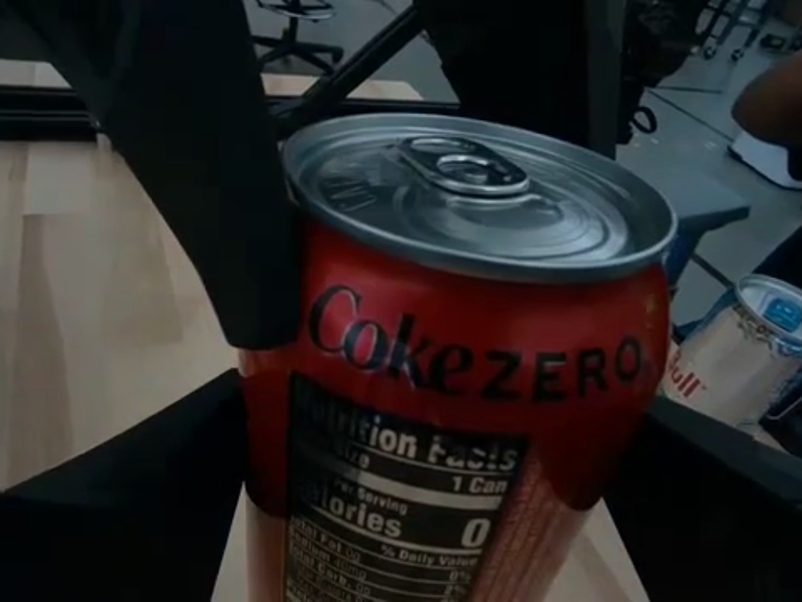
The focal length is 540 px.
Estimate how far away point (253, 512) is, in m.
0.093
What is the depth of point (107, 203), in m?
0.442
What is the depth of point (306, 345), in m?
0.070
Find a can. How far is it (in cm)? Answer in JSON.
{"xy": [448, 403], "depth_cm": 6.5}
